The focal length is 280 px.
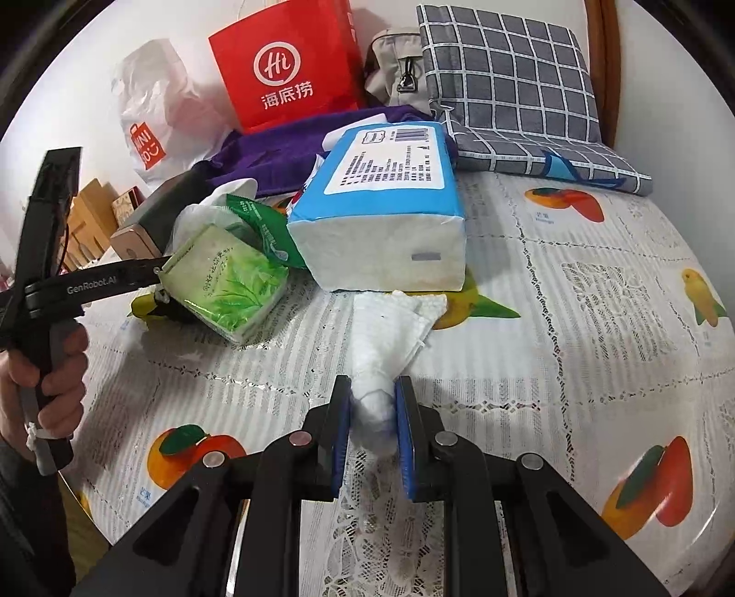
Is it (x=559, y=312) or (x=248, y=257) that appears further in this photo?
(x=248, y=257)

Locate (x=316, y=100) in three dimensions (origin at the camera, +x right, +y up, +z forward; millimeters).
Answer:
(-94, 350, 364)

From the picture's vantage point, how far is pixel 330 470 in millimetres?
65

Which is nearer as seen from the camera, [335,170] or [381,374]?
[381,374]

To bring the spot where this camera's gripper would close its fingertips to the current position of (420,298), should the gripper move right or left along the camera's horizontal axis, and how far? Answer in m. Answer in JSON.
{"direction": "right", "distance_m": 0.025}

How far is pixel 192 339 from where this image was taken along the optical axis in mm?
170

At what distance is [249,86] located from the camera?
33.8cm

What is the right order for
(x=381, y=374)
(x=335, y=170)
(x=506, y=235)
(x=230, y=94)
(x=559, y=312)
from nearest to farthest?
(x=381, y=374) < (x=559, y=312) < (x=335, y=170) < (x=506, y=235) < (x=230, y=94)

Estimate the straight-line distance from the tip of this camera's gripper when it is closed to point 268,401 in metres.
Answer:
0.057

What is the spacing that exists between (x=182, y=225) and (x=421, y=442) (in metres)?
0.257

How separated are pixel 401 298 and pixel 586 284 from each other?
0.408 feet

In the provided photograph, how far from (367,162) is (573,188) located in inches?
8.58

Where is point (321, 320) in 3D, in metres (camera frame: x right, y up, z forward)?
(-0.030, -0.005, 0.162)

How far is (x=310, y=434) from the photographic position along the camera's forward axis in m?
0.078

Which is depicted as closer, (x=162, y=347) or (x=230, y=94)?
(x=162, y=347)

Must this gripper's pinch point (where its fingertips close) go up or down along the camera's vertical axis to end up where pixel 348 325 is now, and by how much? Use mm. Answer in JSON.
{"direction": "up", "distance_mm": 29}

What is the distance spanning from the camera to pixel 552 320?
0.136 metres

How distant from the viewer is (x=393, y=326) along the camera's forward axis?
14.0 centimetres

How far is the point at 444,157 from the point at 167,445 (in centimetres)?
24.7

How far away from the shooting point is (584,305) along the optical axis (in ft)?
0.449

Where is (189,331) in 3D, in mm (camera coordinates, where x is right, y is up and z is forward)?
(-135, -14, 176)

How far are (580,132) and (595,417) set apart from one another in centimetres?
41.1

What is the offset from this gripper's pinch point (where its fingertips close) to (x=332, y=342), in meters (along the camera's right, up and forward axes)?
(-0.023, 0.020, 0.022)

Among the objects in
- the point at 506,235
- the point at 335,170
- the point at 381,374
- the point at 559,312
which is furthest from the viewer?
the point at 506,235

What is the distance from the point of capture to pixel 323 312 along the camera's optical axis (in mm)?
166

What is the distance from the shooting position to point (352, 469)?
110 millimetres

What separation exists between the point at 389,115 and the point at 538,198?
0.881 ft
